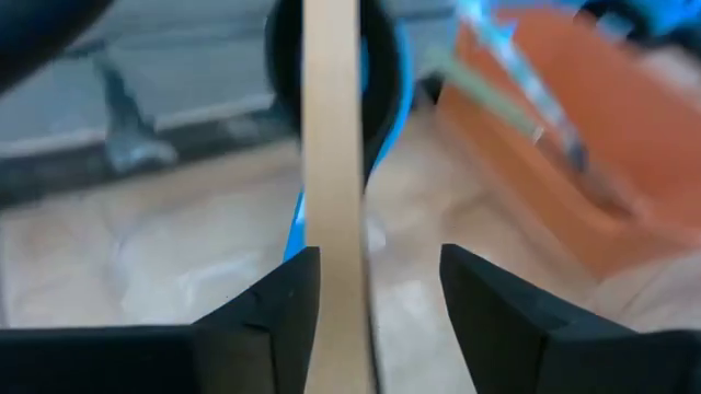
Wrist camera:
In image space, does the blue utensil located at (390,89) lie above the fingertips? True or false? true
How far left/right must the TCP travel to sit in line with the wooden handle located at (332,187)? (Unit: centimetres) 1.7 cm left
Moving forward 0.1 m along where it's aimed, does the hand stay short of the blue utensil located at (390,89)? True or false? false
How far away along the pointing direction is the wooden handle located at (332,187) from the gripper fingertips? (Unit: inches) 0.7 in
